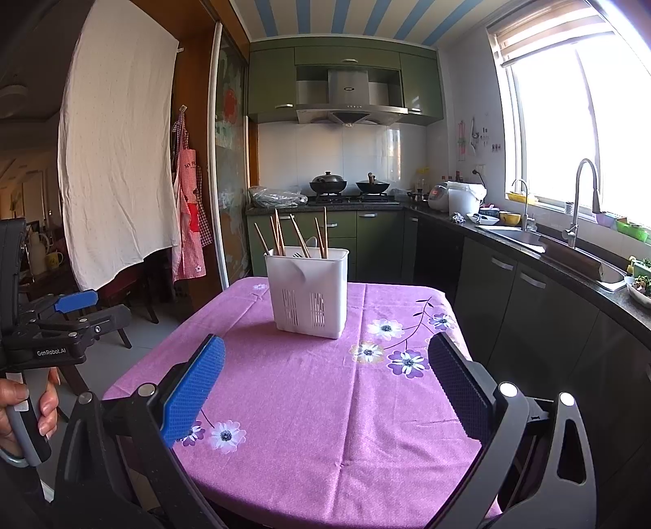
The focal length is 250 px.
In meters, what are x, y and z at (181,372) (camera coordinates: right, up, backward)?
(-0.056, -0.041, -0.080)

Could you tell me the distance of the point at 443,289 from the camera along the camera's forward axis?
137.3cm

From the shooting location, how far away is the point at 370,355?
0.411 metres

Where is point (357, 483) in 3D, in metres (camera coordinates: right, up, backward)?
(0.036, -0.232, -0.195)

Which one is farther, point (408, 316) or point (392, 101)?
point (392, 101)

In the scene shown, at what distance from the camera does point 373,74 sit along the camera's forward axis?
182.7 centimetres

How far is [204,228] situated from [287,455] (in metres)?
1.385

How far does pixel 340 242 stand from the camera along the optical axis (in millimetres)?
2033

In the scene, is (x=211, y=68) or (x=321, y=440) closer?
(x=321, y=440)

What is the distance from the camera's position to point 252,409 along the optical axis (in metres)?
0.300

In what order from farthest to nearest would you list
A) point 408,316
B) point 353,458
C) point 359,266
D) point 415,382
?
point 359,266, point 408,316, point 415,382, point 353,458

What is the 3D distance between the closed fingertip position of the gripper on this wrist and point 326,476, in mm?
206

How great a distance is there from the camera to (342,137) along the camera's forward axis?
2231 mm

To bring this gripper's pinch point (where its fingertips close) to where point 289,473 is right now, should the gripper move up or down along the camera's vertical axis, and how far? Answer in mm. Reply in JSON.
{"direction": "down", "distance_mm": 193}

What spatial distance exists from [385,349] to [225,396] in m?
0.280

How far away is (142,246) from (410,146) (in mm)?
2508

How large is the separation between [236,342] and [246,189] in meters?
1.843

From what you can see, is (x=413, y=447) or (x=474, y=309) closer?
(x=413, y=447)

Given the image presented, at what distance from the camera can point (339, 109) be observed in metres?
1.757

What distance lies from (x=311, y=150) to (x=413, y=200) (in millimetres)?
1079

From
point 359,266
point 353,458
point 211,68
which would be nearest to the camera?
point 353,458

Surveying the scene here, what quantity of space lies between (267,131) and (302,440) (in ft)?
8.343

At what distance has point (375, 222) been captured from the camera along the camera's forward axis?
1979mm

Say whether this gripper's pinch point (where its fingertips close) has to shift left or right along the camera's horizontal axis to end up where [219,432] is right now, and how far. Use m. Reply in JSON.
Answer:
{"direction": "left", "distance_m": 0.137}

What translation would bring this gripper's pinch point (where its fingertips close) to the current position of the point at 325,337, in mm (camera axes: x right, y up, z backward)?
(2, -96, -337)

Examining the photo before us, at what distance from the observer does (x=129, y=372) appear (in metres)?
0.332

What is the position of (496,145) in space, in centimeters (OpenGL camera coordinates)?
(123.7, 88.5, -132.1)
